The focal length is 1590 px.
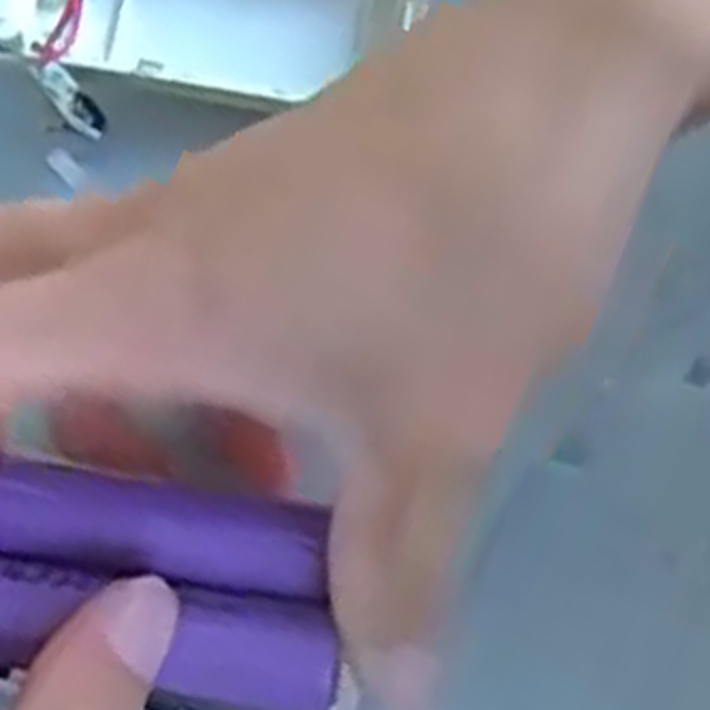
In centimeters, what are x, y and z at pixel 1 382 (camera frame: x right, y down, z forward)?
(-5.5, 0.4, 24.5)

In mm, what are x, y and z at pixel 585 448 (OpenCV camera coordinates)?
(45, 18, 318)

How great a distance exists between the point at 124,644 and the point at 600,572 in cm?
9.4

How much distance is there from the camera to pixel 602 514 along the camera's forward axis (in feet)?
1.021

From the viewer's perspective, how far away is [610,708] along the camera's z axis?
11.68 inches

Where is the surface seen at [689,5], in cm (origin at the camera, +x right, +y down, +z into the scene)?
(5.2, -5.4, 24.8)

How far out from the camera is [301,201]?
23.8 cm

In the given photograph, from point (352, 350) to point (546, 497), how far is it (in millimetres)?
81

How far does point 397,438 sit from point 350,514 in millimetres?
17

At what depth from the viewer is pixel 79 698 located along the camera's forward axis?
25.4 centimetres

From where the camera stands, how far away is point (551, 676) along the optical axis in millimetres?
299

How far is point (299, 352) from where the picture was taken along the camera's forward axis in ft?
0.812

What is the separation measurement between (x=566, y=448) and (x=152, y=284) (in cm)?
10.9

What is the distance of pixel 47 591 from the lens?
0.277 metres

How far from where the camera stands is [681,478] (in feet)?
1.030

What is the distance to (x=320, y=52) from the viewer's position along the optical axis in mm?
359
